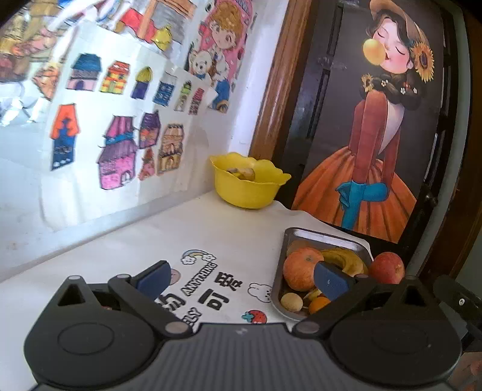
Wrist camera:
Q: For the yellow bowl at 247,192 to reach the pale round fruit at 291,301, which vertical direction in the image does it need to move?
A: down
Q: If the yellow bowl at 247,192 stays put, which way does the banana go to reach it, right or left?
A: left
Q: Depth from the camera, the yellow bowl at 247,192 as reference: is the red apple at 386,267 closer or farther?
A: closer
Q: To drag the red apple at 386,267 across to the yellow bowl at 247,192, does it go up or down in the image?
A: up
